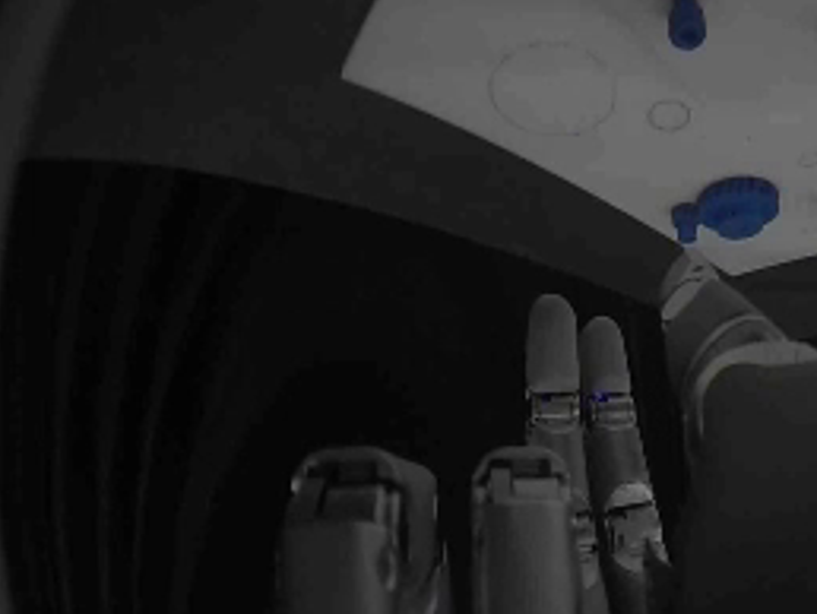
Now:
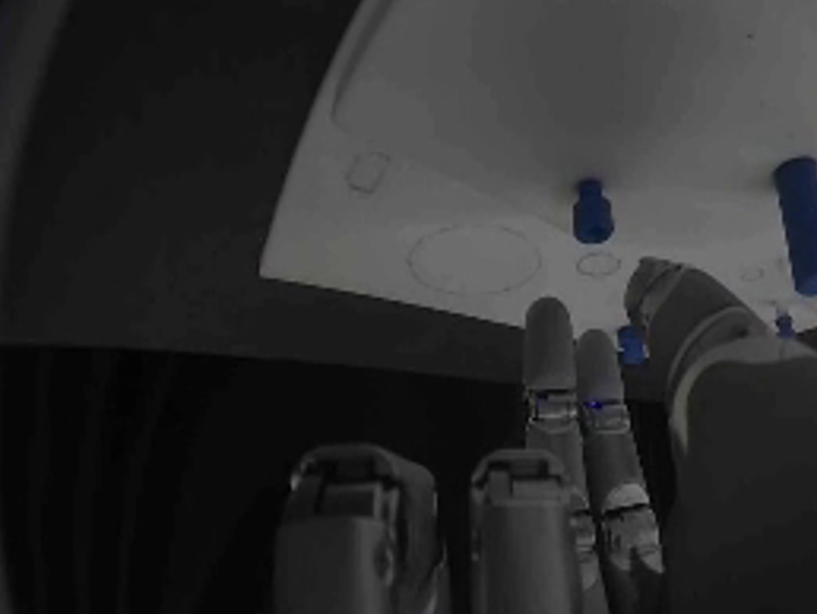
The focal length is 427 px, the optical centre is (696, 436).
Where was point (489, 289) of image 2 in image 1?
[559, 130]
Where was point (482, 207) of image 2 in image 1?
[575, 23]
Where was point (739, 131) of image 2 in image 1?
out of view
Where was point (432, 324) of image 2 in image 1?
[494, 171]
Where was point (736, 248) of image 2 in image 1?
[801, 118]
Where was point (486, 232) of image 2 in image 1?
[571, 55]
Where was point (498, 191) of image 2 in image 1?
out of view
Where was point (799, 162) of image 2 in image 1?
out of view
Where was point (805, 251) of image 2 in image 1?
out of view
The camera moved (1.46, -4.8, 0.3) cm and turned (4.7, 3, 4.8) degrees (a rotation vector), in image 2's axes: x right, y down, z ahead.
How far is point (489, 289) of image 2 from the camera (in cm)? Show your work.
Same point in image 1: (559, 130)
Lens distortion: too large to triangulate
Depth ≈ 20.8 cm
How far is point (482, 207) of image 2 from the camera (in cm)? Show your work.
Same point in image 1: (575, 23)
Lens distortion: too large to triangulate
Depth ≈ 14.5 cm
